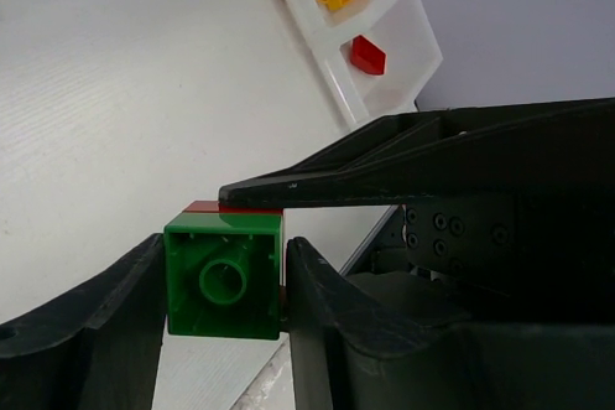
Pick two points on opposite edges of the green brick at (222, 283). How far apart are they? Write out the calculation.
True size ≈ 3.4 cm
Edge pixels: (221, 336), (224, 215)
Apparent size = √((224 − 221)² + (336 − 215)²) = 121 px
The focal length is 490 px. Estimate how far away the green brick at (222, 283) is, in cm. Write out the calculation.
Distance = focal length × true size ÷ apparent size = 490 × 3.4 ÷ 121 = 13.8 cm
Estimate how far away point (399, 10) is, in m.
0.632
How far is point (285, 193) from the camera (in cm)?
14.4
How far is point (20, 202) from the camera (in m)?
0.354
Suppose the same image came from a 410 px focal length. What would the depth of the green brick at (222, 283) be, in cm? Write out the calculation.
Distance = focal length × true size ÷ apparent size = 410 × 3.4 ÷ 121 = 11.5 cm
